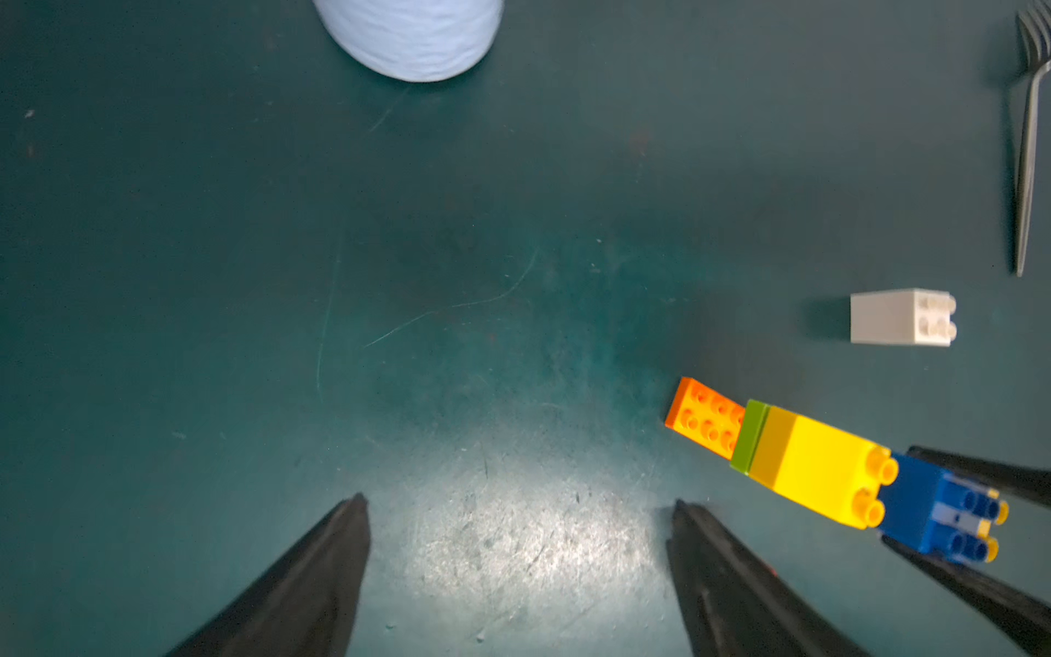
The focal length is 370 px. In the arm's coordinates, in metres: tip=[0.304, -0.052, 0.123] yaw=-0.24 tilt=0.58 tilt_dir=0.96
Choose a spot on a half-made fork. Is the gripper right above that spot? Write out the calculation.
Half-made fork: at (796, 455)
Where the gripper would land: (475, 430)
Error right in the picture ≈ 0.117 m
Error up in the picture ≈ 0.003 m
Picture right, in the arm's axes = (cos(yaw), sin(yaw)) = (cos(-0.24), sin(-0.24)) = (0.971, -0.238)
Picture up, in the arm's axes = (-sin(yaw), cos(yaw)) = (0.238, 0.971)
Move = error right × picture right + error up × picture up = 0.117 × (0.971, -0.238) + 0.003 × (0.238, 0.971) = (0.114, -0.025) m
New position = tip + move = (0.304, -0.052) + (0.114, -0.025) = (0.418, -0.077) m
Distance to move = √(0.114² + (-0.025)²) = 0.117 m
Lined up (within 0.02 m)? 0.117 ≥ 0.02, so no
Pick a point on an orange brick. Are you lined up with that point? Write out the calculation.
Orange brick: at (706, 415)
Where the gripper would land: (475, 430)
Error right in the picture ≈ 0.139 m
Error up in the picture ≈ 0.003 m
Picture right, in the arm's axes = (cos(yaw), sin(yaw)) = (cos(-0.24), sin(-0.24)) = (0.971, -0.238)
Picture up, in the arm's axes = (-sin(yaw), cos(yaw)) = (0.238, 0.971)
Move = error right × picture right + error up × picture up = 0.139 × (0.971, -0.238) + 0.003 × (0.238, 0.971) = (0.136, -0.030) m
New position = tip + move = (0.304, -0.052) + (0.136, -0.030) = (0.440, -0.082) m
Distance to move = √(0.136² + (-0.030)²) = 0.139 m
Lined up (within 0.02 m)? 0.139 ≥ 0.02, so no
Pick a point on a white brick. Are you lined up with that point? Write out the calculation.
White brick: at (901, 317)
Where the gripper would land: (475, 430)
Error right in the picture ≈ 0.275 m
Error up in the picture ≈ 0.059 m
Picture right, in the arm's axes = (cos(yaw), sin(yaw)) = (cos(-0.24), sin(-0.24)) = (0.971, -0.238)
Picture up, in the arm's axes = (-sin(yaw), cos(yaw)) = (0.238, 0.971)
Move = error right × picture right + error up × picture up = 0.275 × (0.971, -0.238) + 0.059 × (0.238, 0.971) = (0.281, -0.008) m
New position = tip + move = (0.304, -0.052) + (0.281, -0.008) = (0.585, -0.060) m
Distance to move = √(0.281² + (-0.008)²) = 0.281 m
Lined up (within 0.02 m)? 0.281 ≥ 0.02, so no
